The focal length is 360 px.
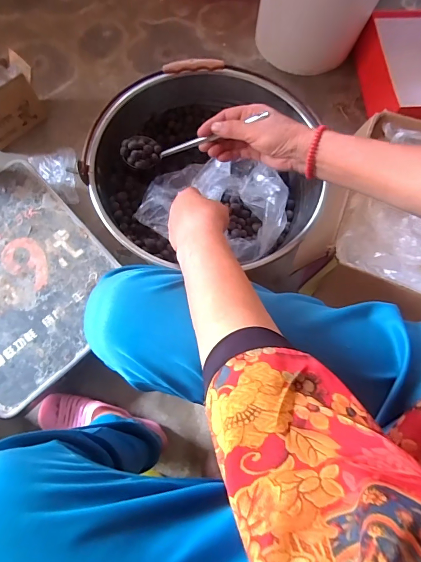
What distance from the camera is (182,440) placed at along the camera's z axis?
659mm

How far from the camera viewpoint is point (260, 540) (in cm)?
15.5

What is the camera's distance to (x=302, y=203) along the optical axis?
0.54 metres

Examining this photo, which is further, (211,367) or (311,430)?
(211,367)

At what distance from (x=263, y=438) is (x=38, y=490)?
18.5cm

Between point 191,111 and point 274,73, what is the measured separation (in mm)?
479

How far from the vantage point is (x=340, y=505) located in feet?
0.51

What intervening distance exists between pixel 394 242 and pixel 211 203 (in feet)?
1.43

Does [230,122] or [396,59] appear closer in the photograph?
[230,122]

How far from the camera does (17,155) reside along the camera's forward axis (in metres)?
0.80

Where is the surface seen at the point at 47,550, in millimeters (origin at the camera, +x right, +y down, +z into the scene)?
(-109, 178, 239)

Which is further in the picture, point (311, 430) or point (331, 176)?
point (331, 176)

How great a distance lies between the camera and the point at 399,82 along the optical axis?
0.90m

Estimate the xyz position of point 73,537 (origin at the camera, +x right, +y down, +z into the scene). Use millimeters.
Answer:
(-95, 175, 248)

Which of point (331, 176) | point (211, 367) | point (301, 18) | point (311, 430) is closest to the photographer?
point (311, 430)

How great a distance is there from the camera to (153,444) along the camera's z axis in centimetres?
57.1

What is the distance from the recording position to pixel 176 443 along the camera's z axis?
0.66 m

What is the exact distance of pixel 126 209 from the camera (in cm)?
51.9

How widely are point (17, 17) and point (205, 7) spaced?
520mm

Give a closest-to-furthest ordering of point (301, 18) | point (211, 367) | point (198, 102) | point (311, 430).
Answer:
1. point (311, 430)
2. point (211, 367)
3. point (198, 102)
4. point (301, 18)

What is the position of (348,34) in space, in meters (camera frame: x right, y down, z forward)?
(0.326, -0.586, 0.838)

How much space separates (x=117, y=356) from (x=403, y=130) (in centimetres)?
63.9

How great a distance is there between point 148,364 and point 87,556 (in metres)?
0.13
